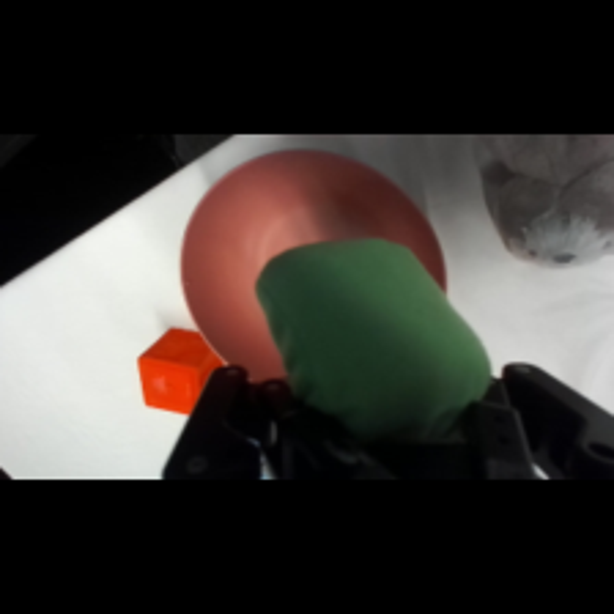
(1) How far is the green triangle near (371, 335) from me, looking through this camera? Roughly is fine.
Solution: 0.10 m, roughly.
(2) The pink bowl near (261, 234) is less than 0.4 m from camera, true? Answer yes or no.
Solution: Yes.
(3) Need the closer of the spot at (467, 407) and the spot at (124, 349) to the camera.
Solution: The spot at (467, 407) is closer to the camera.
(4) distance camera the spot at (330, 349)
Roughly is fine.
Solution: Approximately 0.10 m.
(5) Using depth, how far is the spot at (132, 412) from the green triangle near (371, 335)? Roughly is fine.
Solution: Straight line: 0.39 m.
